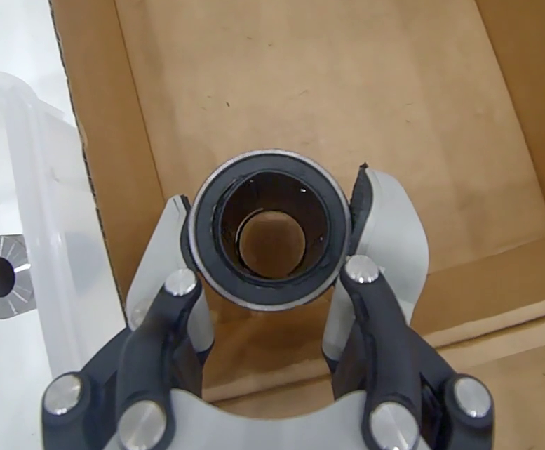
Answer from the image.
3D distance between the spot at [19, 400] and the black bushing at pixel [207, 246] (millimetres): 194
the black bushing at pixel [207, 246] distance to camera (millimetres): 107
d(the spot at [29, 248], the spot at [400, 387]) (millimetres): 103
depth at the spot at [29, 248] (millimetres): 98
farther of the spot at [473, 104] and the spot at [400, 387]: spot at [473, 104]
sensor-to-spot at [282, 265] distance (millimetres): 183
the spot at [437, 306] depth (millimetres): 134
